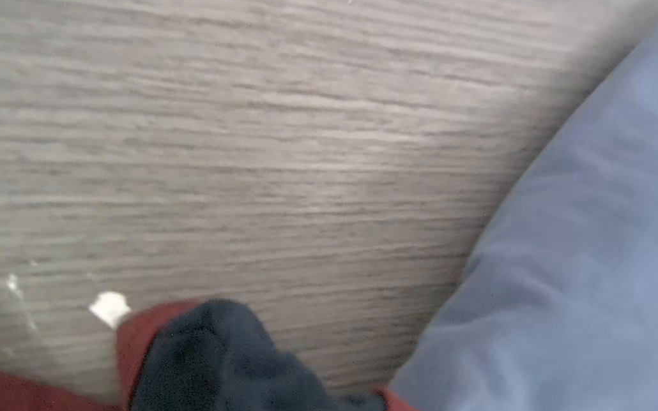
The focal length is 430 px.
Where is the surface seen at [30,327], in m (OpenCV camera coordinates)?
(-0.062, 0.024, 0.082)

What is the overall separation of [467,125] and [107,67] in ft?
0.330

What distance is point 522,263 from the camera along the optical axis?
0.109 meters

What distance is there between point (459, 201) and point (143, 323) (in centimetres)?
9.4

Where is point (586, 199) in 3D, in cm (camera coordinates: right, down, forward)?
(6.8, -0.1, 12.2)

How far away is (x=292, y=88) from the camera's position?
11.5cm

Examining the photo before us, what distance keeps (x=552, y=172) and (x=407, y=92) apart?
4.7 cm

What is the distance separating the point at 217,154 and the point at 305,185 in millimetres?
24

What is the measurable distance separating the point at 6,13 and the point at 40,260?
0.163 ft

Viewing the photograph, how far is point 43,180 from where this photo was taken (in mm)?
87

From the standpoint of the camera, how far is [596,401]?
0.099 m

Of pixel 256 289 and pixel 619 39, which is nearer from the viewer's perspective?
pixel 256 289

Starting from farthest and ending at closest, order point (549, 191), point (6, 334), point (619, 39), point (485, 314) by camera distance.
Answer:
point (619, 39) → point (549, 191) → point (485, 314) → point (6, 334)

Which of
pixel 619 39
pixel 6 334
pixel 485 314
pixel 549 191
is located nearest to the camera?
pixel 6 334

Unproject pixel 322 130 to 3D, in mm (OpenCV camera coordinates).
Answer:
(-2, -18, 117)

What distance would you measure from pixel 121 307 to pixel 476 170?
4.20 inches

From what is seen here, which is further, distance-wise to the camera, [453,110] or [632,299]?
[453,110]

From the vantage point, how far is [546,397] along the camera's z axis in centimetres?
9.5

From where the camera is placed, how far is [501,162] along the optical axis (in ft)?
0.466

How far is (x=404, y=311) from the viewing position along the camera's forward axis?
12.1 centimetres

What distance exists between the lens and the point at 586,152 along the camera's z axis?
0.132 meters

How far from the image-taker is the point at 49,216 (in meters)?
0.087

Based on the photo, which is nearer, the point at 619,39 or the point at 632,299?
the point at 632,299
